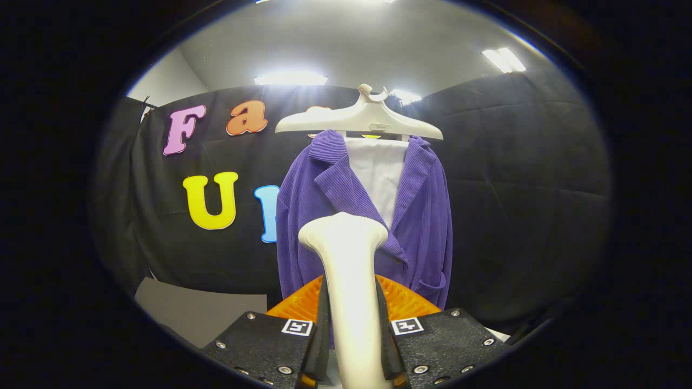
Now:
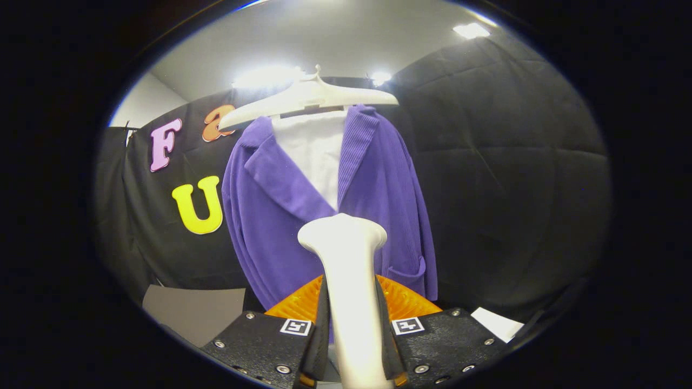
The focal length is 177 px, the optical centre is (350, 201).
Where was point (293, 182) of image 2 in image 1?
[361, 203]
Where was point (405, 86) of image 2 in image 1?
[432, 112]
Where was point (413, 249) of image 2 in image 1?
[438, 266]
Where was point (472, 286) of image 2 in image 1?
[468, 301]
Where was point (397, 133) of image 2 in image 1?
[441, 168]
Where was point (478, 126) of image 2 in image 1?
[495, 162]
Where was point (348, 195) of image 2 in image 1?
[403, 219]
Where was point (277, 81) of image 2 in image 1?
[310, 86]
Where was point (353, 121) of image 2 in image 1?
[415, 154]
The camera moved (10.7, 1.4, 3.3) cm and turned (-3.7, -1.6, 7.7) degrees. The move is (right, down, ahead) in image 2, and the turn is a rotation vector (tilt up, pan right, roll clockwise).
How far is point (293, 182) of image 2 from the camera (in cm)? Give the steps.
In image 1: (361, 203)
Lens distortion: small
Corrected for the turn = (361, 203) rotated by (3.7, 1.6, -7.7) degrees = (365, 190)
Shift in x = 365 - 293 = 72 px
Pixels from centre = 365 - 350 = 15 px
Depth = (focal length * move right - pixels from centre * move ahead) / shift = (177 * 10.7 - 15 * 3.3) / 72 = (1893.9 - 49.5) / 72 = 1844.4 / 72 = 25.6 cm
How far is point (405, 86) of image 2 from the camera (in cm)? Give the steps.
In image 1: (432, 112)
Lens distortion: too large to triangulate
Depth by eye ≈ 64.8 cm
